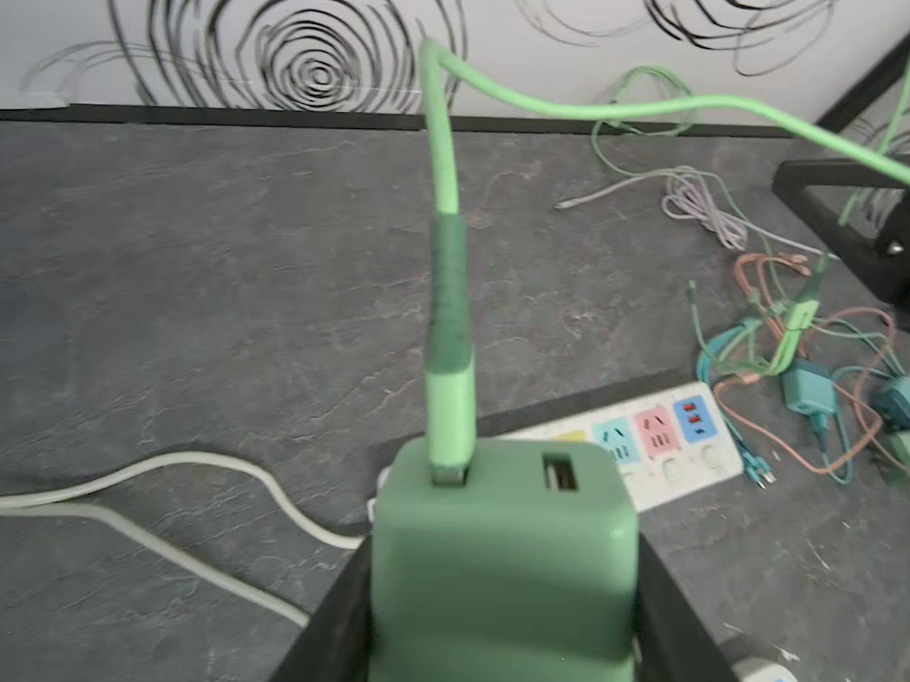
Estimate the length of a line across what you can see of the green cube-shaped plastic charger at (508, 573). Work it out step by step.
Real span: about 3.9 cm
Edge pixels: (372, 570), (636, 577)
Span in the image = sqrt((636 - 372)^2 + (577 - 570)^2) = 264 px
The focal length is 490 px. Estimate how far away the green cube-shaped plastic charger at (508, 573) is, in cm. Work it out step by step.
Distance = focal length * real span / span in the image = 490 * 3.9 / 264 = 7.2 cm
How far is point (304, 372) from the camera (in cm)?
38.6
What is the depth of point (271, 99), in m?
0.514
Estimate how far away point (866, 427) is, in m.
0.522
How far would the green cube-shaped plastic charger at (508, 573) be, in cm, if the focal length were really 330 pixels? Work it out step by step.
Distance = focal length * real span / span in the image = 330 * 3.9 / 264 = 4.9 cm
